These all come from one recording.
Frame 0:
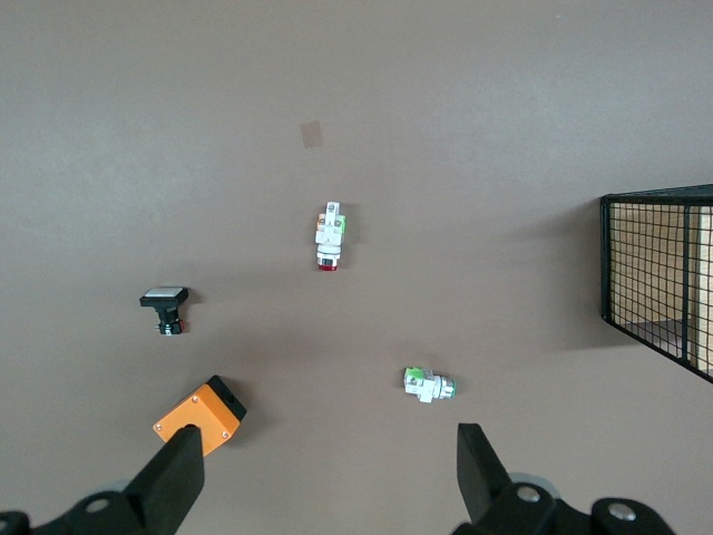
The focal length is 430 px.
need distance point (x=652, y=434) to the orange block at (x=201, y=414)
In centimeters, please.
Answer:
It comes to 59.0 cm.
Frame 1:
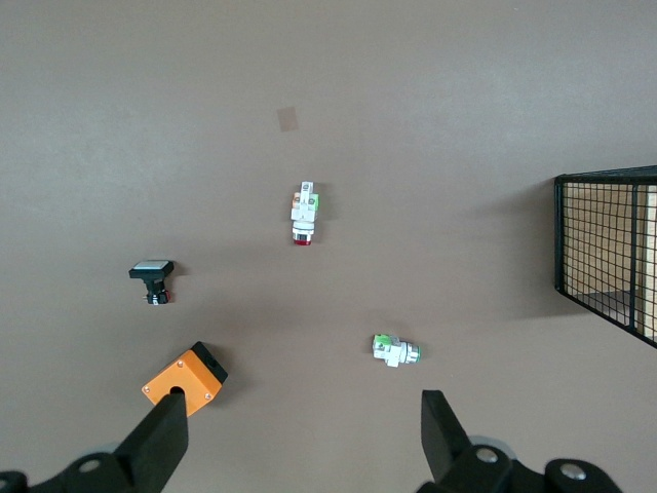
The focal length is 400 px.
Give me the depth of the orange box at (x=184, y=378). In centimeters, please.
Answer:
Estimated at 53.2 cm.
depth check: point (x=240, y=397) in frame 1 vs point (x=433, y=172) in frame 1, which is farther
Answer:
Point (x=240, y=397) in frame 1 sits farther back.
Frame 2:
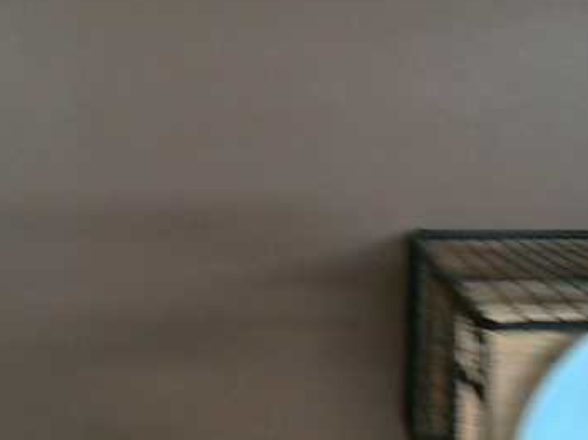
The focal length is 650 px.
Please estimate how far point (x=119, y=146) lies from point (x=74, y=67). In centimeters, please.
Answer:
My estimate is 6.7 cm.
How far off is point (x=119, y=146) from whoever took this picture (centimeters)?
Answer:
About 50.0 cm.
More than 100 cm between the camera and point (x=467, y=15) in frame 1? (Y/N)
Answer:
N
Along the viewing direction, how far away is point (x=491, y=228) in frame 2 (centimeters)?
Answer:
Depth: 49.3 cm.
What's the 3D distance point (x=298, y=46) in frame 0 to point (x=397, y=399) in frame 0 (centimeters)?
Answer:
I get 46.5 cm.
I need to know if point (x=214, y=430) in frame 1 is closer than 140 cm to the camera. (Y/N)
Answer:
Y
